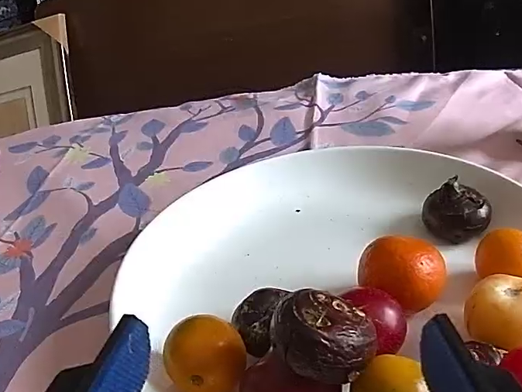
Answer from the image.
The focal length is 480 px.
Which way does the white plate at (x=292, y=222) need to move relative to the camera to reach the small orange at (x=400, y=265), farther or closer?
closer
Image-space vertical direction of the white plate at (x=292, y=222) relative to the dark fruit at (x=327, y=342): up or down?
up
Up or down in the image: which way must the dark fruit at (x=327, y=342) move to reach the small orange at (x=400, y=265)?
up
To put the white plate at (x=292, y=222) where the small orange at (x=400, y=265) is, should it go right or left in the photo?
right
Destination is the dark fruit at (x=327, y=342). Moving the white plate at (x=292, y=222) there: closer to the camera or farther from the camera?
closer
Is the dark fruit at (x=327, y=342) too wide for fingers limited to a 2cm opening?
yes
